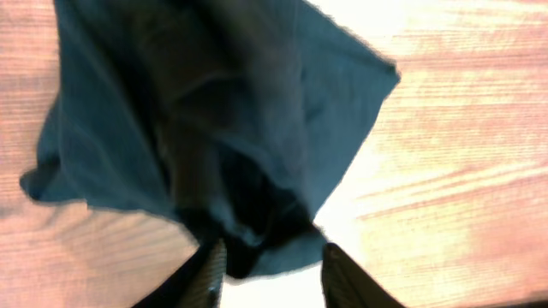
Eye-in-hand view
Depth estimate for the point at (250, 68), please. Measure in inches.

~6.4 inches

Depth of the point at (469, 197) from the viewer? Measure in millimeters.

~246 millimeters

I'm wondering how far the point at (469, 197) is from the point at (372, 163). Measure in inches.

~4.2 inches

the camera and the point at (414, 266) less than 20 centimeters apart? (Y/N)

N

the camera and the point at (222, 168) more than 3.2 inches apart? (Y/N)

Y

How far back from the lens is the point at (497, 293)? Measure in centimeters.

~32.0 centimeters

